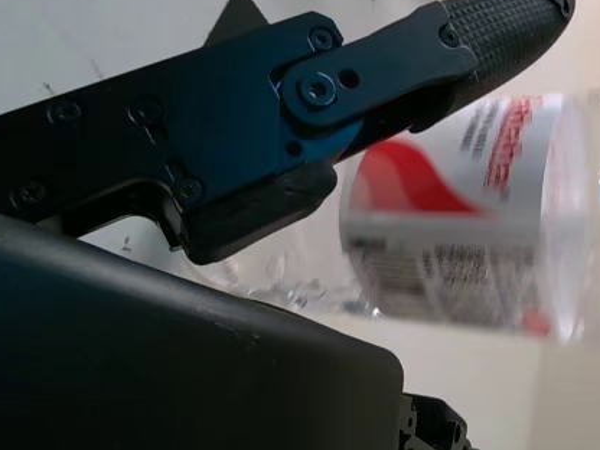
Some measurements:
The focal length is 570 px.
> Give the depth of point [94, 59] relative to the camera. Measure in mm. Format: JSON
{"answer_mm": 150}
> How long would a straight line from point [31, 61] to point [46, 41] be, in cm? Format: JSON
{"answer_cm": 0.7}
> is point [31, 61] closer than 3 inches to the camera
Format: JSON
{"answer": false}
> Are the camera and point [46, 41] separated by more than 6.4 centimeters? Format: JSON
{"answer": true}
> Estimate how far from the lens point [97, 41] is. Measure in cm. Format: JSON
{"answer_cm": 15.0}
